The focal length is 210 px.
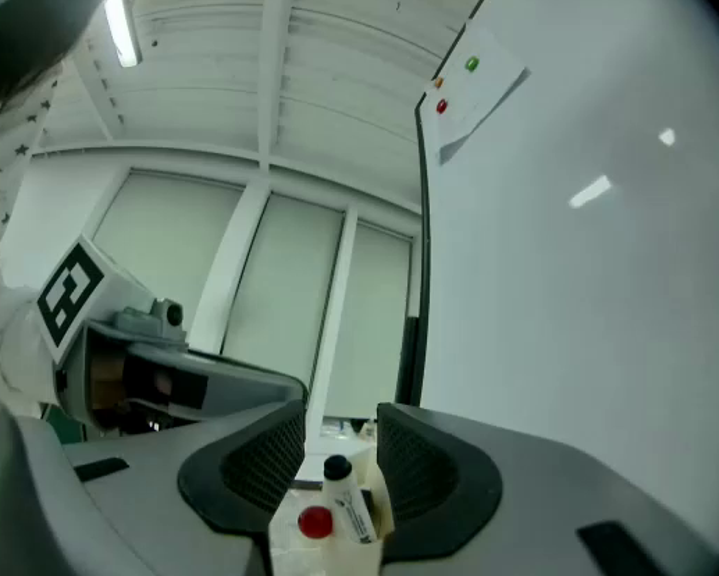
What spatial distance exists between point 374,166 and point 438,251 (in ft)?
6.11

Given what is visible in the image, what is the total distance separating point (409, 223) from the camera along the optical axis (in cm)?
200.0

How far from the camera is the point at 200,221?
59.33 inches

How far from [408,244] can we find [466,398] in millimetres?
2104

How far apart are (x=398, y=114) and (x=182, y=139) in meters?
1.95

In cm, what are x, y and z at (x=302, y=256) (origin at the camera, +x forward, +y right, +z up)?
(175.7, -48.8, 27.4)

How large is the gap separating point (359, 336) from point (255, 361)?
2.888ft

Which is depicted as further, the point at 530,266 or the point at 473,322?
the point at 473,322

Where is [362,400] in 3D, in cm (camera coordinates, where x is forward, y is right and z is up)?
(166.5, 3.8, -95.7)

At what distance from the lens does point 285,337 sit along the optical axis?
1.56 meters

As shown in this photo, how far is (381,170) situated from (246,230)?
1303 mm

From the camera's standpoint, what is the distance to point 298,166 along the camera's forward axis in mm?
1658

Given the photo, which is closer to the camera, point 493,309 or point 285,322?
point 493,309

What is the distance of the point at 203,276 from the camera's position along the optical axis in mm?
1426

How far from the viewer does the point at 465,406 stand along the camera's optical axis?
0.15 m

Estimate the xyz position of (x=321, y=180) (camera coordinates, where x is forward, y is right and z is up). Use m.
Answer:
(1.819, -0.333, 1.007)

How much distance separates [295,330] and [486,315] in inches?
62.89

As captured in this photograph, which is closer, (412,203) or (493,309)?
(493,309)

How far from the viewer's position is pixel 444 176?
0.27 m

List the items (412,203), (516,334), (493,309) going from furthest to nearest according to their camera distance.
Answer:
(412,203) → (493,309) → (516,334)

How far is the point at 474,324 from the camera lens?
6.84 inches

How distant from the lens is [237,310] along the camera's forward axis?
147.7 cm

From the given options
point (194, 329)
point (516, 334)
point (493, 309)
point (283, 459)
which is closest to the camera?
point (283, 459)
